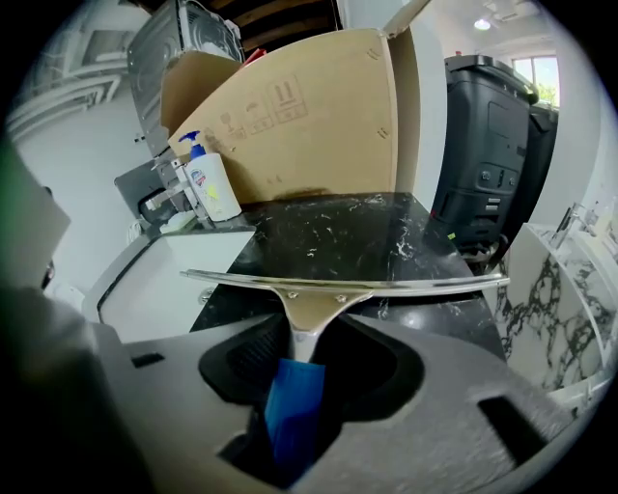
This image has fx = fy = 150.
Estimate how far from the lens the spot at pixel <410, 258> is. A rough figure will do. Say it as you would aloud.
Fourteen centimetres
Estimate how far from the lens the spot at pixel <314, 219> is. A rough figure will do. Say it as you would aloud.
Twenty-three centimetres
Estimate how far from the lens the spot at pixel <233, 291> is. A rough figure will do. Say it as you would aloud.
Fifteen centimetres
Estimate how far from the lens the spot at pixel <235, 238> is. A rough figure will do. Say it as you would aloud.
Twenty-four centimetres
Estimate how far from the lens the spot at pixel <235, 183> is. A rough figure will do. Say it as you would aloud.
Thirty-two centimetres
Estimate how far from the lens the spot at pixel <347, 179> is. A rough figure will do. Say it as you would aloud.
Twenty-seven centimetres
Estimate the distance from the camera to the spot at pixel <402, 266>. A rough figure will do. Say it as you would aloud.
Thirteen centimetres
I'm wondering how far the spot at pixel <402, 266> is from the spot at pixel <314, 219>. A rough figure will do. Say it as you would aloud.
Fifteen centimetres
